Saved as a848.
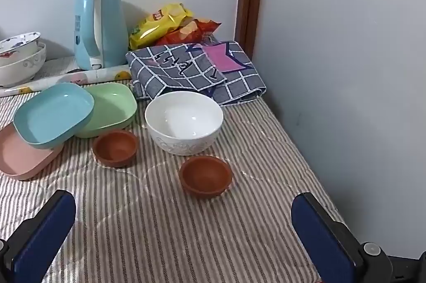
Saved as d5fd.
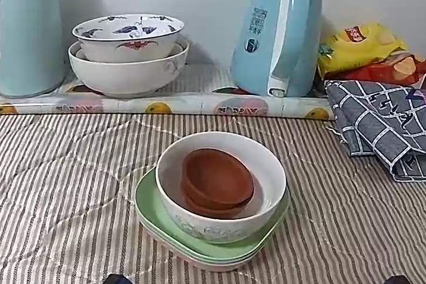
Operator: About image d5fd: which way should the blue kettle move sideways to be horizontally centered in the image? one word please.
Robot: left
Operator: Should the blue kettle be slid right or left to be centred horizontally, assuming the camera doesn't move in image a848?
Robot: right
